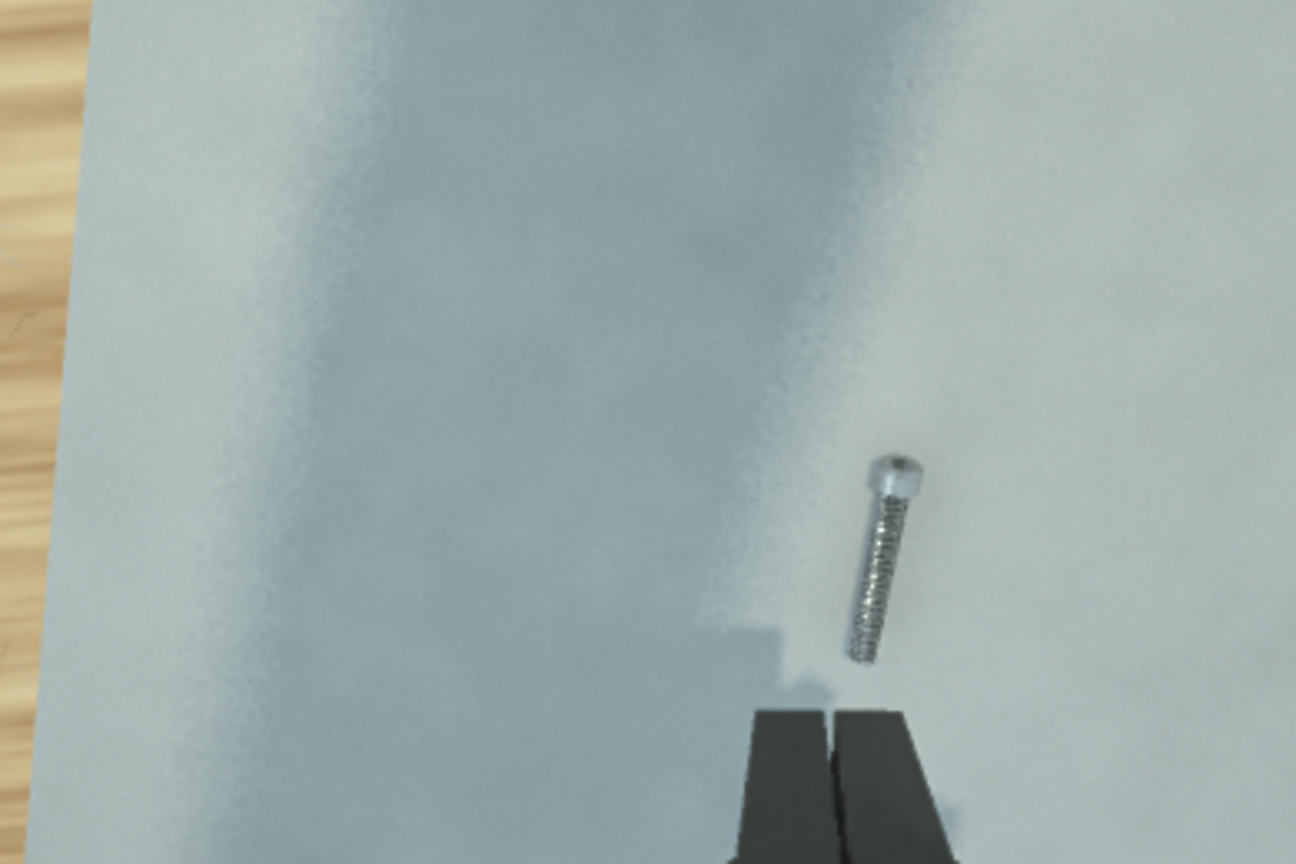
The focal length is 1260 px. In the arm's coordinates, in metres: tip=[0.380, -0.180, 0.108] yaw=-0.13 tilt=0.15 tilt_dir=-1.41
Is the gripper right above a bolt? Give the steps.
Bolt: at (882, 553)
Spot straight below the gripper: (789, 521)
Offset right in the picture ≈ 0.015 m
Offset up in the picture ≈ -0.002 m
Picture right, in the arm's axes = (cos(yaw), sin(yaw)) = (cos(-0.13), sin(-0.13)) = (0.992, -0.130)
Picture up, in the arm's axes = (-sin(yaw), cos(yaw)) = (0.130, 0.992)
Move = offset right × picture right + offset up × picture up = 0.015 × (0.992, -0.130) + (-0.002) × (0.130, 0.992) = (0.015, -0.004) m
Goal = tip + move = (0.380, -0.180) + (0.015, -0.004) = (0.395, -0.184) m
Distance to move = √(0.015² + (-0.004)²) = 0.016 m
Lined up (within 0.02 m)? 0.016 < 0.02, so yes
